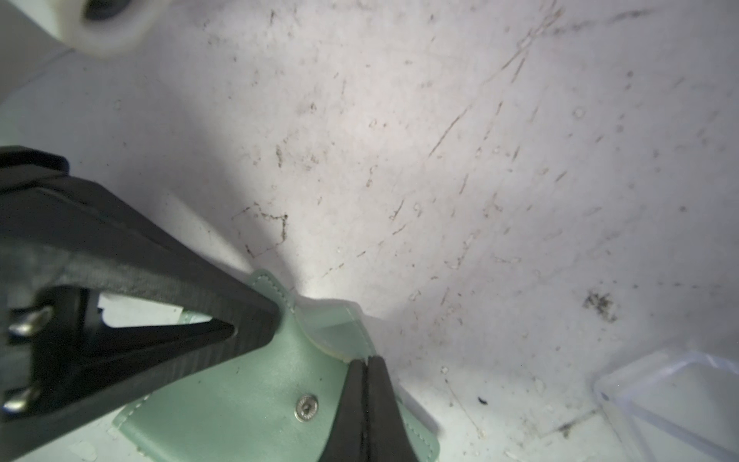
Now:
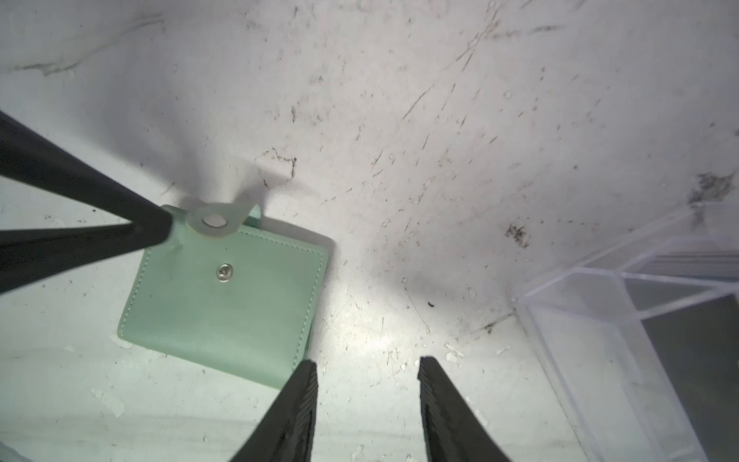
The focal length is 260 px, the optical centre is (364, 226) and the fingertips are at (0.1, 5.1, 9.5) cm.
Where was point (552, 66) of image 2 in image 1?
[642, 68]
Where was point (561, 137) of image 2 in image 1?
[660, 168]
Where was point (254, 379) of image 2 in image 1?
out of view
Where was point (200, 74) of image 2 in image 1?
[151, 111]
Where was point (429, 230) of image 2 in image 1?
[475, 303]
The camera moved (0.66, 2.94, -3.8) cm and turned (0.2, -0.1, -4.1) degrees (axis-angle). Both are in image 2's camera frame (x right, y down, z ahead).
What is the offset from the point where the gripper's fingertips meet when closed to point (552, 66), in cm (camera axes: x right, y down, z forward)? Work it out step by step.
Same point in image 1: (642, 68)
Lens distortion: small
Corrected for the turn = (642, 68) rotated by (-0.2, 0.1, 4.1) degrees = (653, 89)
Disparity in x = 653 − 552 = 101 px
Pixels from centre = 653 − 364 = 289 px
Depth = (focal length × move right − pixels from centre × move ahead) / disparity = (260 × 0.66 − 289 × (-3.8)) / 101 = (171.6 − (-1098.2)) / 101 = 1269.8 / 101 = 12.6 cm
Right of the camera ≈ 9.1 cm
Down from the camera ≈ -7.2 cm
From the fingertips = (right, down, depth) − fingertips = (9.1, -7.2, 12.6) − (0.1, 5.1, 9.5) = (9.0, -12.3, 3.1) cm
If I closed now, would that point be between the fingertips? no
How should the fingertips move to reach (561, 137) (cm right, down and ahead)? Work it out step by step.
Same point in image 1: (660, 168)
Lens distortion: small
Corrected for the turn = (660, 168) rotated by (-0.2, 0.1, 4.1) degrees = (664, 190)
Disparity in x = 664 − 561 = 103 px
Pixels from centre = 664 − 364 = 300 px
Depth = (focal length × move right − pixels from centre × move ahead) / disparity = (260 × 0.66 − 300 × (-3.8)) / 103 = (171.6 − (-1140)) / 103 = 1311.6 / 103 = 12.7 cm
Right of the camera ≈ 9.6 cm
Down from the camera ≈ -4.0 cm
From the fingertips = (right, down, depth) − fingertips = (9.6, -4.0, 12.7) − (0.1, 5.1, 9.5) = (9.5, -9.1, 3.2) cm
If I closed now, would that point be between the fingertips? no
